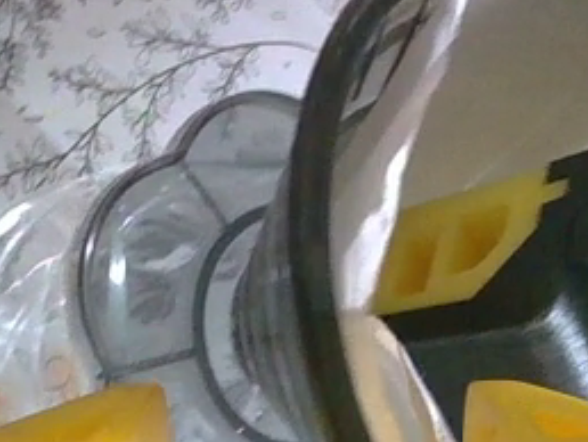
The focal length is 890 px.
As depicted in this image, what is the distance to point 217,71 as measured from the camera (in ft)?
1.014

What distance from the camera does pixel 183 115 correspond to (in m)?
0.297

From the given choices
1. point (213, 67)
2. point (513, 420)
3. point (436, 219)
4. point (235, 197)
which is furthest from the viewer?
point (213, 67)

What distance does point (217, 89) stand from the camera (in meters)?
0.307

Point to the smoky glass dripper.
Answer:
(304, 233)

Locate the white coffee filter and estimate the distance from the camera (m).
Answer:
(573, 51), 0.126 m

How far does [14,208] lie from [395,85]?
6.84 inches

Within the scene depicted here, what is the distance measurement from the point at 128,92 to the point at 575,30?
0.186 meters

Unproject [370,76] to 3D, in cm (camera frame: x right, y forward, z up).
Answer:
(1.0, 11.5, 1.9)

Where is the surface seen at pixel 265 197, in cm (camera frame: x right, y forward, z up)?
(-0.6, 18.1, 0.5)

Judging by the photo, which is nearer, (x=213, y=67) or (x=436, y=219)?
(x=436, y=219)

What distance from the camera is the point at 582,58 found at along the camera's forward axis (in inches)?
4.96

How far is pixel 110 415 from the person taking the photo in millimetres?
84

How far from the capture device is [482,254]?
0.396 feet

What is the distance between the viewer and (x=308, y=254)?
100 mm

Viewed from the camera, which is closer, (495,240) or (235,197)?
(495,240)

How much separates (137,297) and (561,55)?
3.53 inches

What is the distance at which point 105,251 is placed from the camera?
0.558 feet
